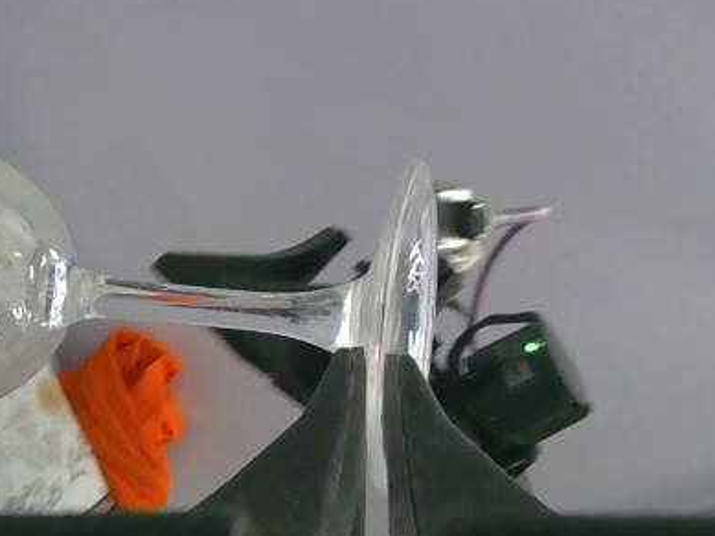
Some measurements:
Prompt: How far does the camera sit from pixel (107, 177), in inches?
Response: About 36.0 inches

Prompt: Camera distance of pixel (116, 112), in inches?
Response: About 35.5 inches

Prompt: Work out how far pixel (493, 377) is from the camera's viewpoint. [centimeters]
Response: About 46.1 centimeters

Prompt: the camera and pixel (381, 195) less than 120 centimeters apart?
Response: Yes

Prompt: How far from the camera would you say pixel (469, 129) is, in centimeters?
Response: About 84.3 centimeters

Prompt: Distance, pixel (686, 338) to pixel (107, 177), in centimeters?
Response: About 67.2 centimeters

